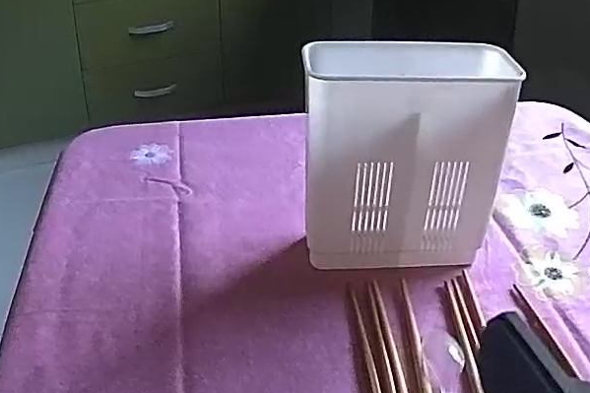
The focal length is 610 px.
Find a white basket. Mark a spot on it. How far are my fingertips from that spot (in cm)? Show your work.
Where the fingertips would meet: pixel (224, 309), depth ≈ 13.1 cm
White basket: pixel (409, 125), depth ≈ 37.7 cm
Forward = object depth - fingertip depth = 37.7 - 13.1 = 24.6 cm
Right of the fingertips ≈ 11.8 cm
Down from the fingertips ≈ -5.2 cm
Total distance = √(forward² + right² + down²) = √(24.6² + 11.8² + (-5.2)²) = 27.8 cm
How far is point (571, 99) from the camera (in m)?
1.109
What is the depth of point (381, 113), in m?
0.374
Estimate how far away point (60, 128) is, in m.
2.011
